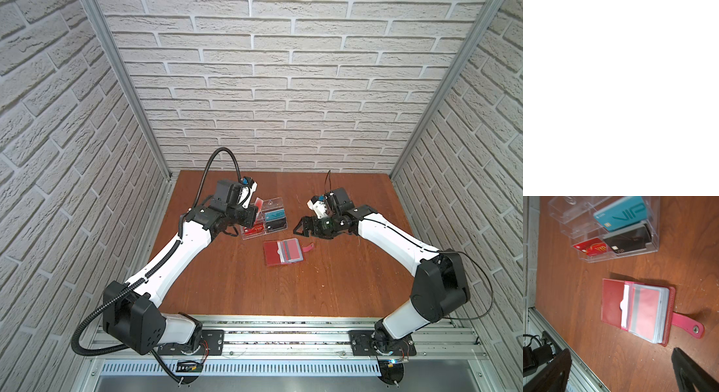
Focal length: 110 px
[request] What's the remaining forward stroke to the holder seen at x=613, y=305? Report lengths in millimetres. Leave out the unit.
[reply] 151
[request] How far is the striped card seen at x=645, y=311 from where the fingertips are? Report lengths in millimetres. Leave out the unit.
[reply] 122
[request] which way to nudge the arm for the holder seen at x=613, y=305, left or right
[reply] left
